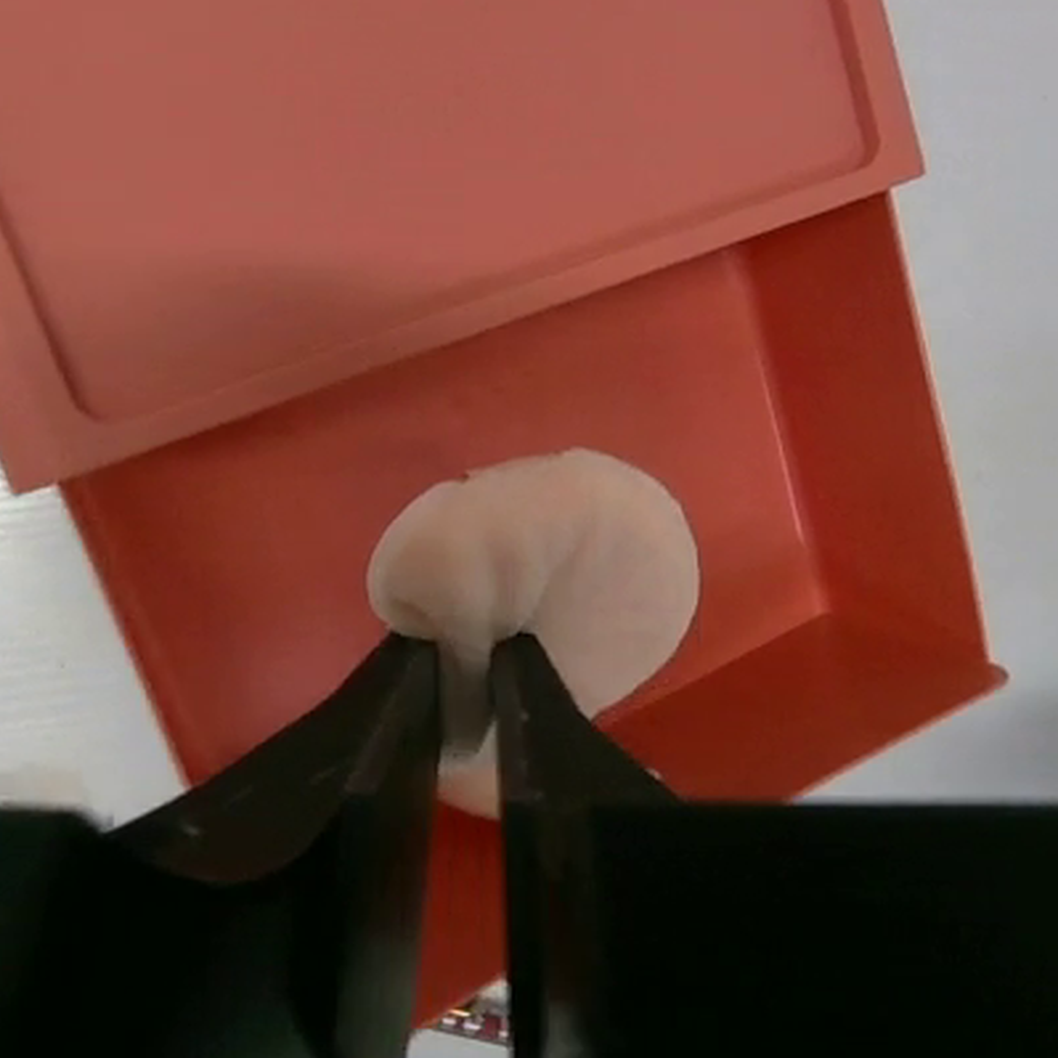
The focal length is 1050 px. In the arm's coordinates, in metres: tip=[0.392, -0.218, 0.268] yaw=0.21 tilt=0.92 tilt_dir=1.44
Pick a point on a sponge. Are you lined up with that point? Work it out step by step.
Sponge: pixel (563, 547)
Going straight down, the gripper lands at: (463, 645)
Offset right in the picture: about 0.014 m
Offset up in the picture: about 0.013 m
Picture right, in the arm's axes = (cos(yaw), sin(yaw)) = (cos(0.21), sin(0.21)) = (0.978, 0.208)
Picture up, in the arm's axes = (-sin(yaw), cos(yaw)) = (-0.208, 0.978)
Move = offset right * picture right + offset up * picture up = 0.014 * (0.978, 0.208) + 0.013 * (-0.208, 0.978) = (0.011, 0.016) m
New position = tip + move = (0.392, -0.218) + (0.011, 0.016) = (0.403, -0.202) m
Distance to move = sqrt(0.011^2 + 0.016^2) = 0.019 m
Lined up (within 0.02 m)? 0.019 < 0.02, so yes
